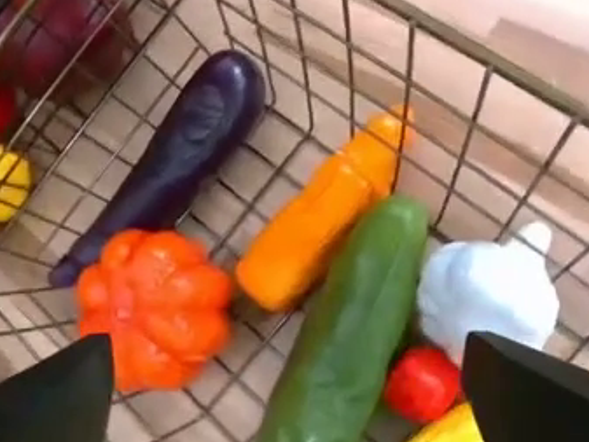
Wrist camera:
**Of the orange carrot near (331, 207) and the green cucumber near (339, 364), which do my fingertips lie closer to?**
The green cucumber

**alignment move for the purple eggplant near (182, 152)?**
Left: 1.7 inches and up: 0.2 inches

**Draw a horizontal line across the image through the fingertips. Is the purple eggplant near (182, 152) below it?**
No

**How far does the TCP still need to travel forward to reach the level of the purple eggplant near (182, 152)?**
8.1 inches

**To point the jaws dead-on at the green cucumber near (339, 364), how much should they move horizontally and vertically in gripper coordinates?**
Right: 1.3 inches and down: 3.0 inches

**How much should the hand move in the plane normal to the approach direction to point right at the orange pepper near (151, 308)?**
Left: 2.1 inches and down: 2.2 inches

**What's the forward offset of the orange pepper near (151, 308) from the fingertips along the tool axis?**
5.6 inches

